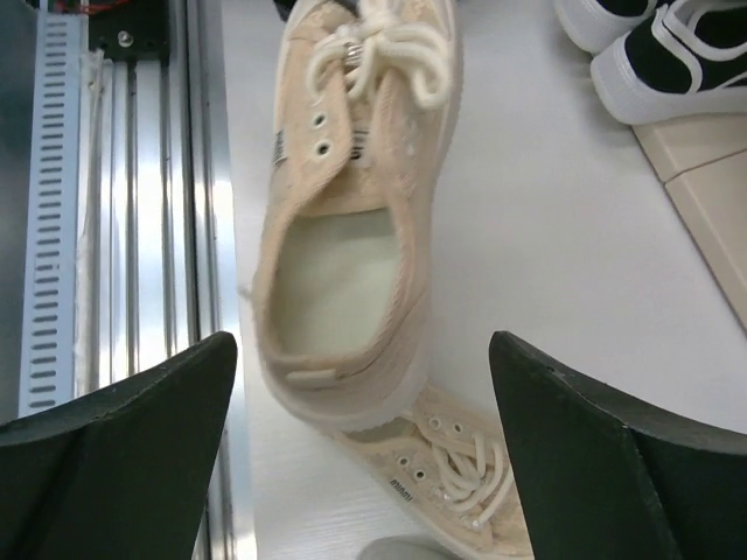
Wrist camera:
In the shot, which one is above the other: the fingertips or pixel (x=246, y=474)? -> The fingertips appear above pixel (x=246, y=474) in the shot.
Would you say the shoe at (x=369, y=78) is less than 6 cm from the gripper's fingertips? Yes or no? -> No.
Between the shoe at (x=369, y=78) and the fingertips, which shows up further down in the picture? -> In the picture, the fingertips appear further down.
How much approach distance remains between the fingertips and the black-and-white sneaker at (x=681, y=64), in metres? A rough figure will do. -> 0.29 m from the fingertips.
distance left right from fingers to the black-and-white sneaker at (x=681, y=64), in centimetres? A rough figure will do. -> 25 cm to the right, approximately.
